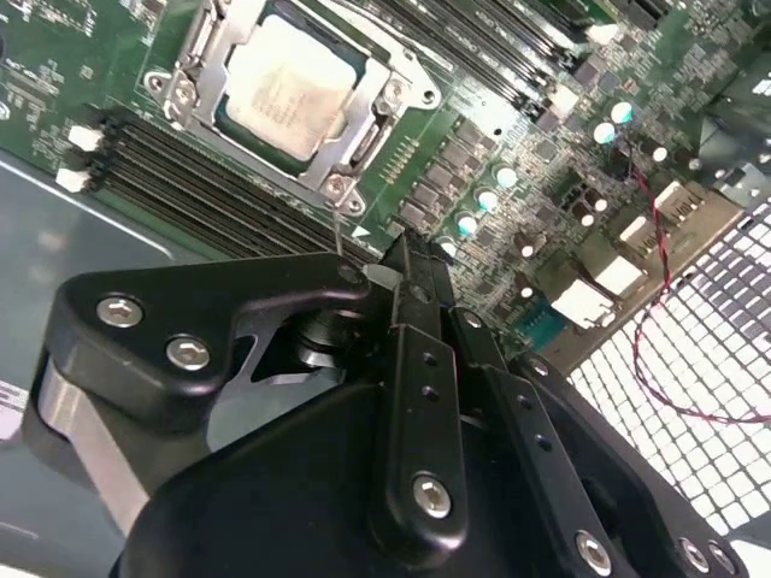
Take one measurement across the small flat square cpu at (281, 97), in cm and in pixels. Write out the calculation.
Real span ≈ 4.4 cm
Edges: (256, 136), (319, 42)
Apparent span = sqrt((319 - 256)^2 + (136 - 42)^2) = 113 px
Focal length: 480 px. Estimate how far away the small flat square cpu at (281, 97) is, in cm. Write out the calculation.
Depth = focal length * real span / apparent span = 480 * 4.4 / 113 = 18.7 cm
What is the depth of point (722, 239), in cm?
17.8
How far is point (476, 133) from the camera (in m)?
0.190
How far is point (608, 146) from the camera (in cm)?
19.8
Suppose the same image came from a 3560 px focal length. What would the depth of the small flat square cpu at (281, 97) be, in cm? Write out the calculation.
Depth = focal length * real span / apparent span = 3560 * 4.4 / 113 = 138.6 cm
